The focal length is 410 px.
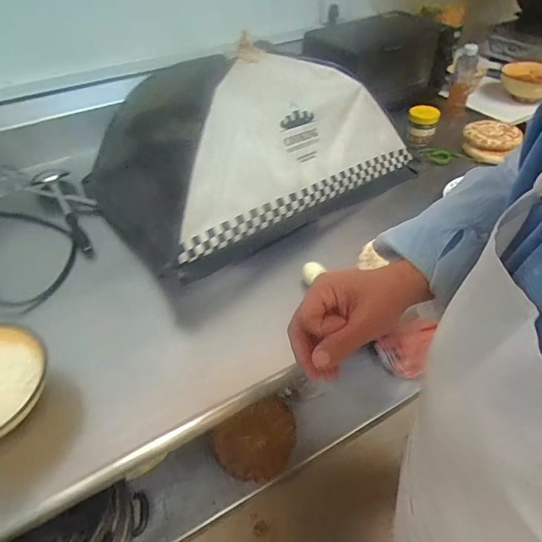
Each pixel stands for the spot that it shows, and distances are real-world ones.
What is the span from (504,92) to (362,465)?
3.941ft

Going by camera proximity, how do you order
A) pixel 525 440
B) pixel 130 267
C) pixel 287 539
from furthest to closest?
pixel 287 539 > pixel 130 267 > pixel 525 440

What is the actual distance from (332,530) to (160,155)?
1.084 m

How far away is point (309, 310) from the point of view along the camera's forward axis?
1.113ft

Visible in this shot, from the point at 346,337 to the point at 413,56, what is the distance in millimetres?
1038

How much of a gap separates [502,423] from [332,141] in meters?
0.698

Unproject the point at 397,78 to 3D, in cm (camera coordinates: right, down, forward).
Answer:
(34.4, -52.5, 110.5)

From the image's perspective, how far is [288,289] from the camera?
0.805 meters

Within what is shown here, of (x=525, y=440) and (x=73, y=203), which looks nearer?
(x=525, y=440)

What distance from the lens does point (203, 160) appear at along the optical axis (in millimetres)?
671

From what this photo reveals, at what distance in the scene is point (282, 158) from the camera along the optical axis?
2.492 feet

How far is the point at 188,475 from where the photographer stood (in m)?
1.059

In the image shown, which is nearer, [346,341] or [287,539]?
[346,341]

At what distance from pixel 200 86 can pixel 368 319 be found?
0.719 metres

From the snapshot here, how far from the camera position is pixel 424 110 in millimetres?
987

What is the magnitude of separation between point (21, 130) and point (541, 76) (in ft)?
4.541

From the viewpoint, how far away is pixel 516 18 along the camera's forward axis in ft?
4.423

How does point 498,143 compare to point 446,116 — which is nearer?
point 498,143

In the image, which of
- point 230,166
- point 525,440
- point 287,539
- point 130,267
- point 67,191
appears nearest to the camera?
point 525,440

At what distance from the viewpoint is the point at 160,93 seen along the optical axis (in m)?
0.847

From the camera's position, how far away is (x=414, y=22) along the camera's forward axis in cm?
104.2

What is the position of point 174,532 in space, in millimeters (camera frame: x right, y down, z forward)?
(-232, 631, 979)

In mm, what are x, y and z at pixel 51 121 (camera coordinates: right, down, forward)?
(-479, -326, 886)
